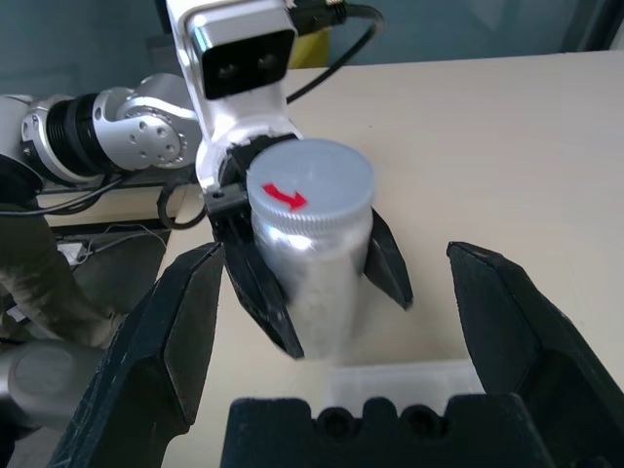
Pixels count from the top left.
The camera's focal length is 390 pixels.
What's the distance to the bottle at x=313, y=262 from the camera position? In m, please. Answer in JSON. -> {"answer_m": 0.154}
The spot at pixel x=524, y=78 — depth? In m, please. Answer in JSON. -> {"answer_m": 0.620}
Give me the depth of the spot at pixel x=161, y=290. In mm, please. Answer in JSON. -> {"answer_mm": 91}
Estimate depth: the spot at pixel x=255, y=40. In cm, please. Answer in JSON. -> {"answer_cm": 16.3}
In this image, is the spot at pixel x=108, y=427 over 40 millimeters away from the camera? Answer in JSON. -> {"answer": true}
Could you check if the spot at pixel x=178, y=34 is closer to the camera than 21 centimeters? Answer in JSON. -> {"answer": true}
